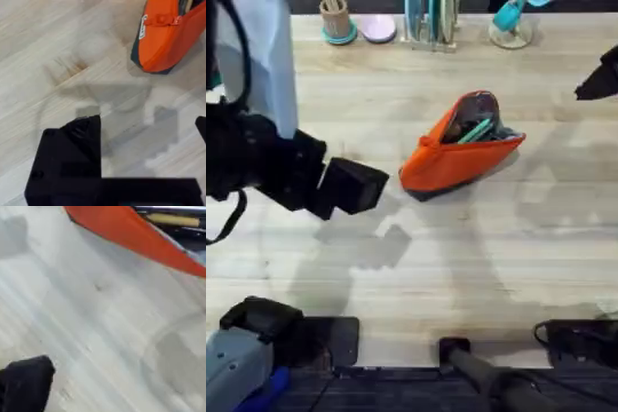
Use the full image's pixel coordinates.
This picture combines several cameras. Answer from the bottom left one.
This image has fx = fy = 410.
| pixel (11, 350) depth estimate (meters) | 0.536 |
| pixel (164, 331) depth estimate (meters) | 0.478 |
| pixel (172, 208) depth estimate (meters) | 0.430 |
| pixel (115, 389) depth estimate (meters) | 0.501 |
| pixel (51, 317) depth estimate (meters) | 0.518 |
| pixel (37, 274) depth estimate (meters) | 0.519 |
